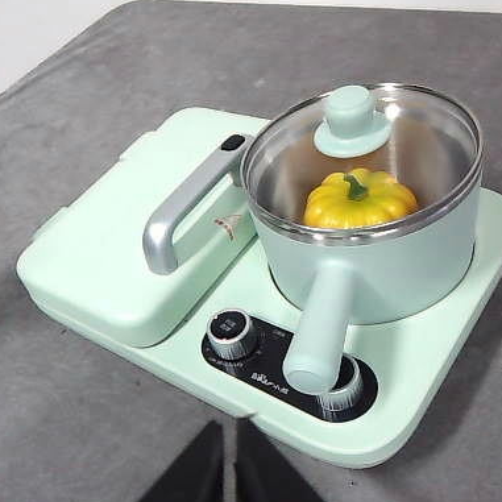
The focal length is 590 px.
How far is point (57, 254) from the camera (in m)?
0.500
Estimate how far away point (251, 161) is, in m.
0.421
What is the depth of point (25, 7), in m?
1.274
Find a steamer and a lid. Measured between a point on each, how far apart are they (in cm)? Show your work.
Steamer: at (374, 253), depth ≈ 36.0 cm
Lid: at (364, 148), depth ≈ 37.5 cm
Gap across the image ≈ 6.8 cm
Depth gap = 37.5 - 36.0 = 1.5 cm
Distance = √(gap across the image² + depth gap²) = √(6.8² + 1.5²) = 7.0 cm
